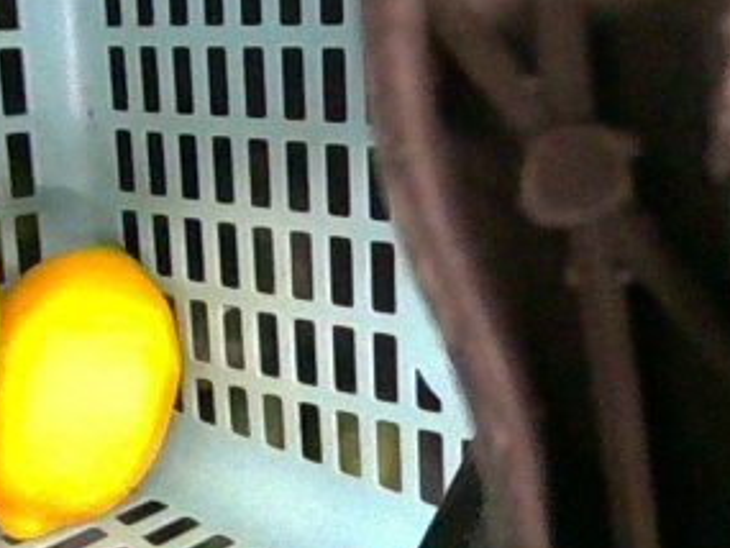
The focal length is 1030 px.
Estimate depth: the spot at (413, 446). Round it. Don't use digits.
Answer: twenty-nine centimetres
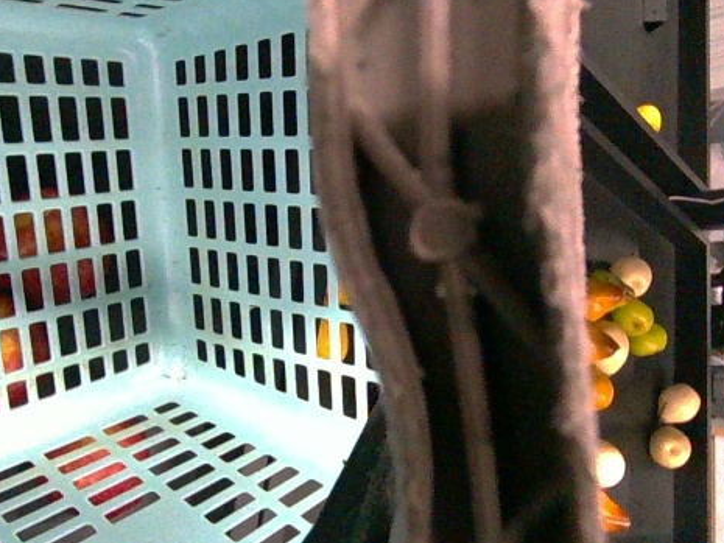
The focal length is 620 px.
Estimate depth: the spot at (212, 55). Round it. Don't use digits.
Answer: thirty centimetres
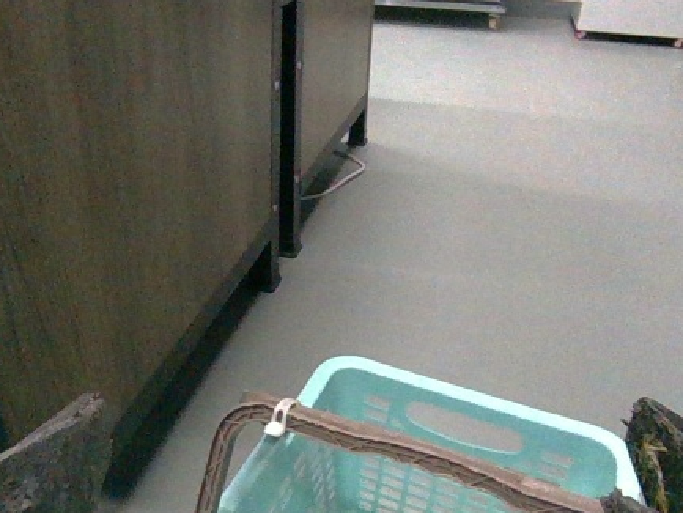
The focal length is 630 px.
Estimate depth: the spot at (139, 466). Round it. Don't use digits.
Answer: sixty-five centimetres
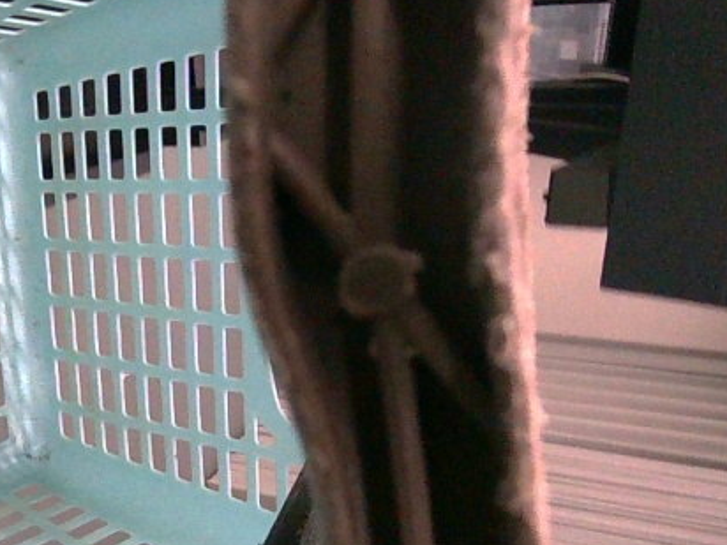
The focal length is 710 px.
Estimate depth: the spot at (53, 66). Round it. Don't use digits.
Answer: thirty centimetres
